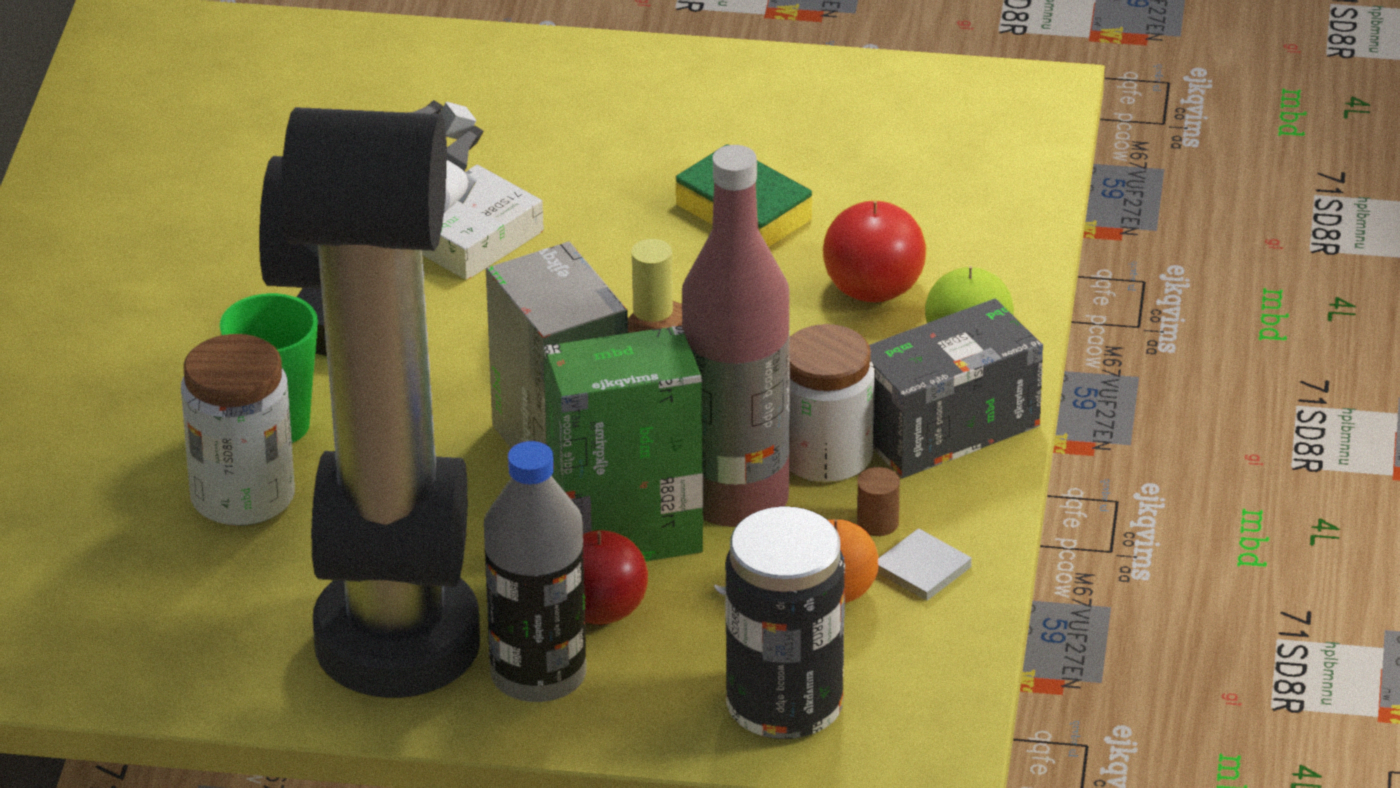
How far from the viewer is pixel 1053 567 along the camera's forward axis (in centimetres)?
479.2

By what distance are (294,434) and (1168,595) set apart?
107.8cm

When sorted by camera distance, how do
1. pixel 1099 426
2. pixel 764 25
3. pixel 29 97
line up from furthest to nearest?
1. pixel 764 25
2. pixel 1099 426
3. pixel 29 97

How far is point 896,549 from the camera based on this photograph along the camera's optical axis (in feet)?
12.644

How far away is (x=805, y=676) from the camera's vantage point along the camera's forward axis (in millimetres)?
3669

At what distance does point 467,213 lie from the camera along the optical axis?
13.572 feet

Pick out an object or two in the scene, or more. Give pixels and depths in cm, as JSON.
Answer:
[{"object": "tile", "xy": [923, 564], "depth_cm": 384.1}]

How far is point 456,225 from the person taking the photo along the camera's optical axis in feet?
13.533

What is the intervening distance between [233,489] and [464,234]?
350 mm

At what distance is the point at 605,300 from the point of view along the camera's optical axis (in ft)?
12.661

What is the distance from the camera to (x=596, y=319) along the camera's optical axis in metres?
3.843

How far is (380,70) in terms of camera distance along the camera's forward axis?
4.340 meters

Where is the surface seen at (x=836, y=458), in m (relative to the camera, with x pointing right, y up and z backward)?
(0.099, -0.047, -3.906)

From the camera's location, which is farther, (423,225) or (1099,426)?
(1099,426)

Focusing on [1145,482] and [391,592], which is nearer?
[391,592]

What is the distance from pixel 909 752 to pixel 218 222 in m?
0.802

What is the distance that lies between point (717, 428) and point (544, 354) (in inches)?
5.44

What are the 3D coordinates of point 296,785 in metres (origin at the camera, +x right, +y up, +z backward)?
(-0.342, -0.332, -4.577)
